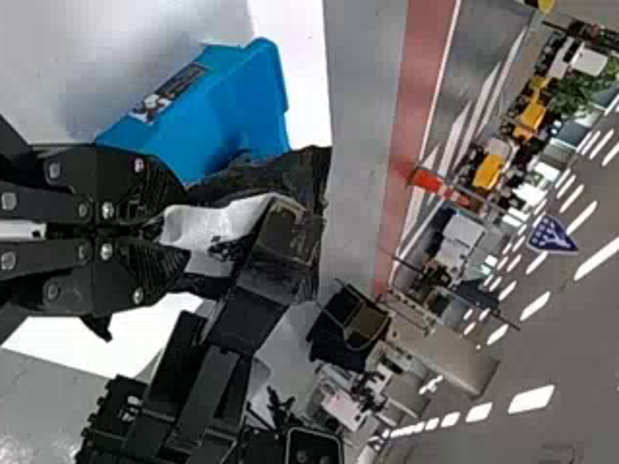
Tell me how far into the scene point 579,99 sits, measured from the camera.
854.2 cm.

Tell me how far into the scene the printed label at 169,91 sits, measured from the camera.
42.2 cm.

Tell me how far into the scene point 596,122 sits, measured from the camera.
849.0 cm.

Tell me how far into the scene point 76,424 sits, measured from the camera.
205.8 cm.

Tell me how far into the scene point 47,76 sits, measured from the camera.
35.2 cm.

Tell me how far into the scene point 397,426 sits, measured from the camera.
767.2 cm.

